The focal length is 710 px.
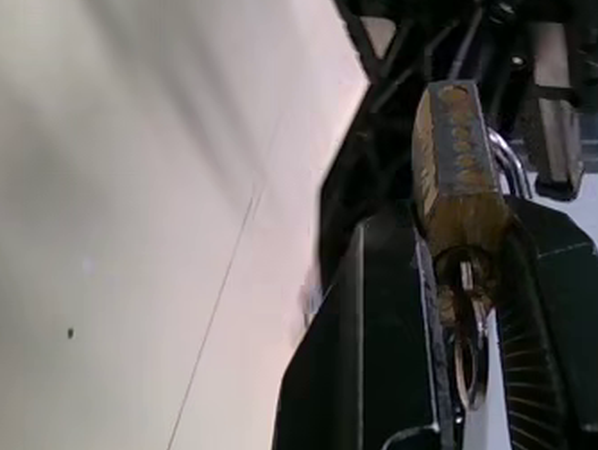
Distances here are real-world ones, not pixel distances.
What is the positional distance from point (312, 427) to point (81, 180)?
0.576 ft

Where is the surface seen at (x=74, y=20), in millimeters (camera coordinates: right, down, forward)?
(-67, -61, 215)

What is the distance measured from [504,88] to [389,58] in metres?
0.023

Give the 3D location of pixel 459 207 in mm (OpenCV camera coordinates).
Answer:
(20, -2, 85)

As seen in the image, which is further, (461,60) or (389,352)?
(461,60)

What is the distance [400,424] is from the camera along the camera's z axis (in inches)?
2.37

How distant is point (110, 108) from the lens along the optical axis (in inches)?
9.24

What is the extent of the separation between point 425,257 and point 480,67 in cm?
6.0

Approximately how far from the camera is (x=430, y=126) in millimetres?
100

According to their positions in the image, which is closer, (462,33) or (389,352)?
(389,352)

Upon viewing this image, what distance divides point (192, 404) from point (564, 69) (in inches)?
8.44

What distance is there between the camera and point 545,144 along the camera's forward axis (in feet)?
0.517

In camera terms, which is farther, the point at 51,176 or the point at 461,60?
the point at 51,176

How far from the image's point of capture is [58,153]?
211 millimetres

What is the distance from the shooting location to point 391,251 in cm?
8.0

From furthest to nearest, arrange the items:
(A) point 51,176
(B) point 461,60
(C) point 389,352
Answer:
(A) point 51,176
(B) point 461,60
(C) point 389,352

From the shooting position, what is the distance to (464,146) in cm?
9.4

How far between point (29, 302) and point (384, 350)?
0.160 metres

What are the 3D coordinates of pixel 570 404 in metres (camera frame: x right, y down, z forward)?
(0.023, 0.015, 0.059)

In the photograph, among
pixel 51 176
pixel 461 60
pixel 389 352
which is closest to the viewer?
pixel 389 352

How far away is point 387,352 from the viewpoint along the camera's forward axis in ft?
0.216

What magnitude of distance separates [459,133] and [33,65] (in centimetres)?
14.3

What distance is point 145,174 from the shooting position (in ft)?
0.843
